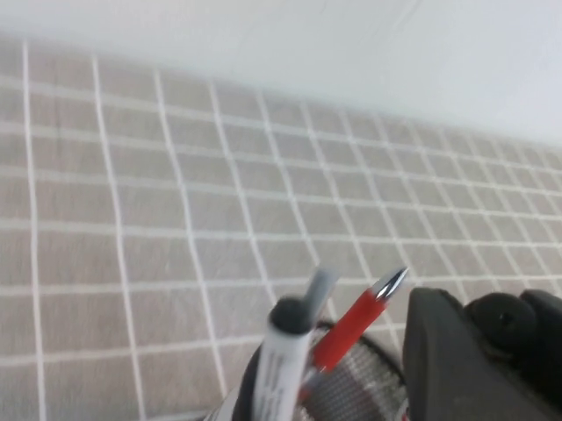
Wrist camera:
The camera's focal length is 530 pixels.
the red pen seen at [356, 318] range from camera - 23.0 cm
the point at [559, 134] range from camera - 70.8 cm
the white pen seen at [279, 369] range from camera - 18.6 cm
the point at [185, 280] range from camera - 34.1 cm
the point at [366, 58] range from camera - 50.5 cm
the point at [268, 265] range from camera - 37.8 cm
